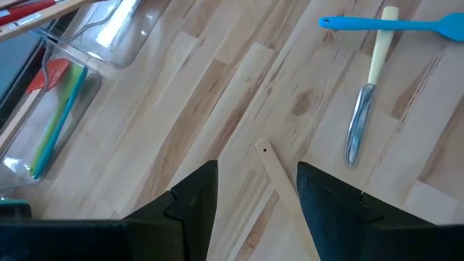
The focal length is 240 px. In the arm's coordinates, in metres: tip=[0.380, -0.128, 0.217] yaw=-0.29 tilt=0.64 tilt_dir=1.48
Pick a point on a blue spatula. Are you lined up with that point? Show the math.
Blue spatula: at (396, 25)
Going straight down, the gripper lands at: (266, 190)
Error right in the image ≈ 0.170 m
Error up in the image ≈ 0.197 m
Image right, in the arm's axes = (cos(yaw), sin(yaw)) = (cos(-0.29), sin(-0.29)) = (0.958, -0.286)
Image up, in the arm's axes = (-sin(yaw), cos(yaw)) = (0.286, 0.958)
Move = error right × image right + error up × image up = 0.170 × (0.958, -0.286) + 0.197 × (0.286, 0.958) = (0.219, 0.140) m
Target = tip + move = (0.380, -0.128) + (0.219, 0.140) = (0.599, 0.012) m
Length of the move = √(0.219² + 0.140²) = 0.260 m
Lined up (within 0.02 m)? 0.260 ≥ 0.02, so no
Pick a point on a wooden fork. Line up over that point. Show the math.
Wooden fork: at (285, 186)
Going straight down, the gripper lands at: (266, 190)
Error right in the image ≈ 0.025 m
Error up in the image ≈ 0.004 m
Image right, in the arm's axes = (cos(yaw), sin(yaw)) = (cos(-0.29), sin(-0.29)) = (0.958, -0.286)
Image up, in the arm's axes = (-sin(yaw), cos(yaw)) = (0.286, 0.958)
Move = error right × image right + error up × image up = 0.025 × (0.958, -0.286) + 0.004 × (0.286, 0.958) = (0.025, -0.003) m
Target = tip + move = (0.380, -0.128) + (0.025, -0.003) = (0.405, -0.131) m
Length of the move = √(0.025² + (-0.003)²) = 0.025 m
Lined up to begin with (within 0.02 m)? 0.025 ≥ 0.02, so no
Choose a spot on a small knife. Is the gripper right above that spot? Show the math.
Small knife: at (360, 119)
Going straight down, the gripper lands at: (266, 190)
Error right in the image ≈ 0.123 m
Error up in the image ≈ 0.086 m
Image right, in the arm's axes = (cos(yaw), sin(yaw)) = (cos(-0.29), sin(-0.29)) = (0.958, -0.286)
Image up, in the arm's axes = (-sin(yaw), cos(yaw)) = (0.286, 0.958)
Move = error right × image right + error up × image up = 0.123 × (0.958, -0.286) + 0.086 × (0.286, 0.958) = (0.142, 0.047) m
Target = tip + move = (0.380, -0.128) + (0.142, 0.047) = (0.522, -0.081) m
Length of the move = √(0.142² + 0.047²) = 0.150 m
Lined up (within 0.02 m)? 0.150 ≥ 0.02, so no
